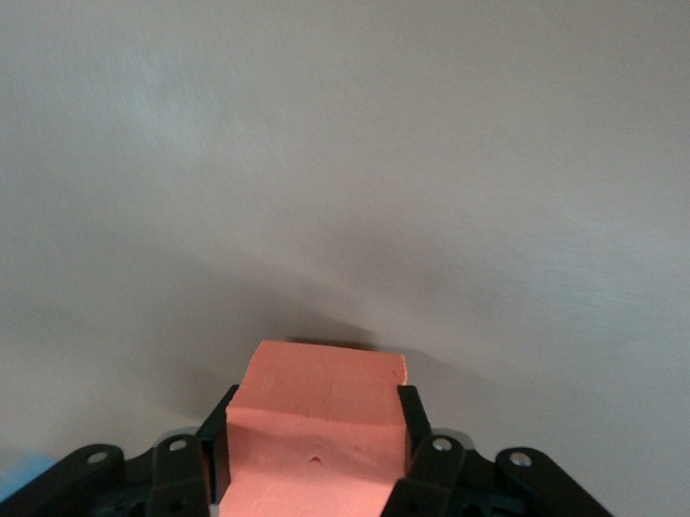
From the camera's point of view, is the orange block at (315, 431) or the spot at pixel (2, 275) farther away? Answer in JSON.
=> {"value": "spot at pixel (2, 275)"}
